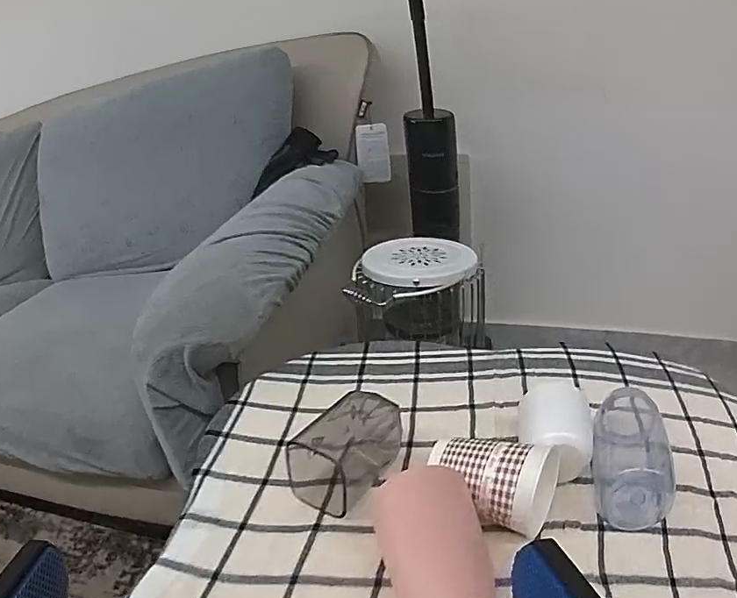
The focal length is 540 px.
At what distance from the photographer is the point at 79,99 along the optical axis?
4.480 feet

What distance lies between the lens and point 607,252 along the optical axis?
1.404 meters

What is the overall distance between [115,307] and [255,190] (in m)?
0.388

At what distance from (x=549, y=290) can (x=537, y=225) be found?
0.193 m

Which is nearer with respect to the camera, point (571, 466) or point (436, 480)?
point (436, 480)

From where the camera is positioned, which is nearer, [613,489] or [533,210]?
[613,489]

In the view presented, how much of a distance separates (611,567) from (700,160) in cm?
129.1

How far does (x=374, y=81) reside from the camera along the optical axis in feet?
4.321

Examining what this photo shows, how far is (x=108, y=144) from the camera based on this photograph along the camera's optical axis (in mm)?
1219

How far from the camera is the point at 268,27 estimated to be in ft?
4.227

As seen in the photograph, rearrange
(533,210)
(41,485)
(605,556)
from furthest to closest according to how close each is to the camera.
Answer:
(533,210)
(41,485)
(605,556)

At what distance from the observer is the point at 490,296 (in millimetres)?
1528

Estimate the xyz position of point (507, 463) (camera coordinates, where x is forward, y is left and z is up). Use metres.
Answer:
(0.374, -0.104, -0.116)

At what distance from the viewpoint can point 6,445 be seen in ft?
2.492

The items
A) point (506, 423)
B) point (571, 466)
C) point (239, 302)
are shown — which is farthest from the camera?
point (239, 302)

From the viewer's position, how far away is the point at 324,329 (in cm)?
83.5

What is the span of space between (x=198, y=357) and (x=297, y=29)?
1.046m

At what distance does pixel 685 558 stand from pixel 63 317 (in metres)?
1.144

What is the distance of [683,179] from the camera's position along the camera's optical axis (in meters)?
1.269

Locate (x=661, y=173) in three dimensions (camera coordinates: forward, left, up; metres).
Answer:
(1.280, -0.790, 0.364)

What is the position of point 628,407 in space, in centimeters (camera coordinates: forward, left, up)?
(42.0, -22.6, -8.3)

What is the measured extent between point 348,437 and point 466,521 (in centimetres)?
11.7

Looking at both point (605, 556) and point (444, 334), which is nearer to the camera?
point (605, 556)
